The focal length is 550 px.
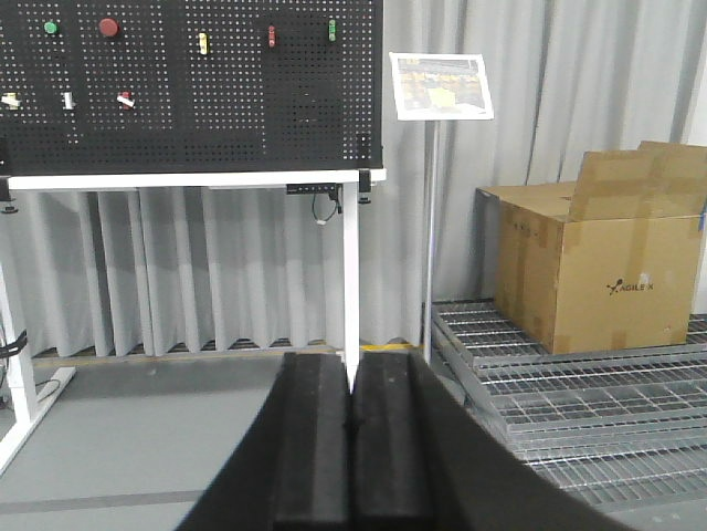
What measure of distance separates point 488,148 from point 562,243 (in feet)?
2.437

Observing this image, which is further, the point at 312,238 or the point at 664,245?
the point at 312,238

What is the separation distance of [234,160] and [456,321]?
1140 mm

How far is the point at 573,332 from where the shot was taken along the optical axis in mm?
1794

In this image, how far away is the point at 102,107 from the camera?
133.3 cm

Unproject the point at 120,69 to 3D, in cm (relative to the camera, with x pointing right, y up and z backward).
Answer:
(-55.2, 43.0, -131.5)

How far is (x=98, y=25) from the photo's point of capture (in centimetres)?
128.2

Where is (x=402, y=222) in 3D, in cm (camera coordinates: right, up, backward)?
(20.4, 10.7, -222.6)

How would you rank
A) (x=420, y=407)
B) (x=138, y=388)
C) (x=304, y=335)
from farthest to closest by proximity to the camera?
(x=304, y=335), (x=138, y=388), (x=420, y=407)

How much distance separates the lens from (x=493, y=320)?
2.139m

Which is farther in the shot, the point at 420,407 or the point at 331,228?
the point at 331,228

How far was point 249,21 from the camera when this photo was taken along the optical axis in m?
1.318

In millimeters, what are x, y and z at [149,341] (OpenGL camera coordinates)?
(-822, -373, -2230)

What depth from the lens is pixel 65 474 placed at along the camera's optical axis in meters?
1.591

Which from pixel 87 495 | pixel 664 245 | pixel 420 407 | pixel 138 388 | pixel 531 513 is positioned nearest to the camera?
pixel 531 513

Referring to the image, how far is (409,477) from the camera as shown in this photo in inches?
3.17

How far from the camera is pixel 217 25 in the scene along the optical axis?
51.72 inches

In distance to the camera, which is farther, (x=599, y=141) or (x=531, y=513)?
(x=599, y=141)

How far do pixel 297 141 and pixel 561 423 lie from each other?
108.8cm

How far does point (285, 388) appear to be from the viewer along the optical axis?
99mm

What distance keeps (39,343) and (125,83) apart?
141.0 cm

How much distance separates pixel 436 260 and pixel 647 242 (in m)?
0.896

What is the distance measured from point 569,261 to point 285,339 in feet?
3.990
